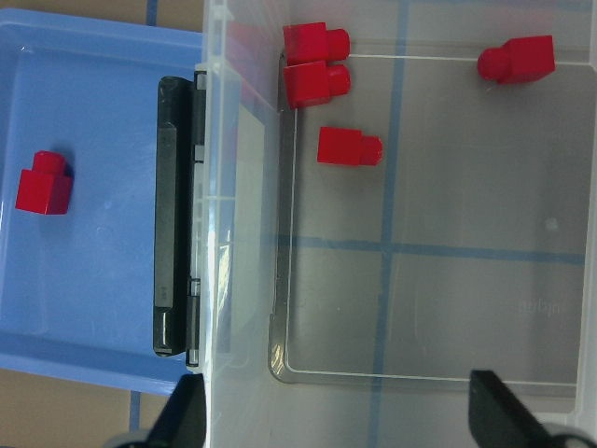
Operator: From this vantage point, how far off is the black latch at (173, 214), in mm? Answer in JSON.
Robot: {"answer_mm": 266}
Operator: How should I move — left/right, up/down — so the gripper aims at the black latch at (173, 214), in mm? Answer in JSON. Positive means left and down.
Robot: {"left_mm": 92, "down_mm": -52}
